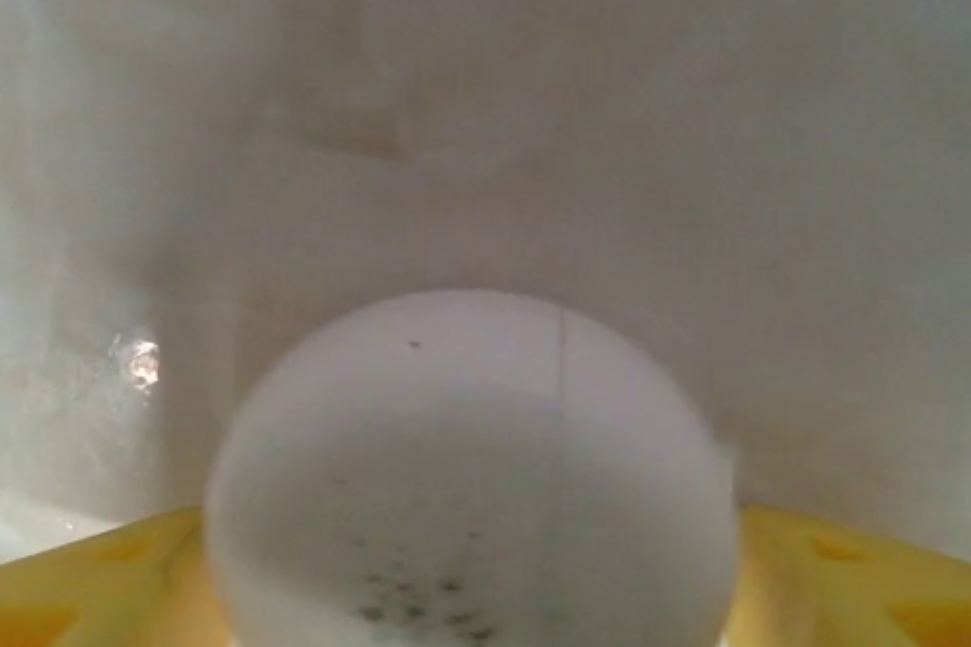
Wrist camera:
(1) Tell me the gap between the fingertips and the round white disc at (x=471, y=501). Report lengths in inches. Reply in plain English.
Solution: 1.1 inches, roughly.
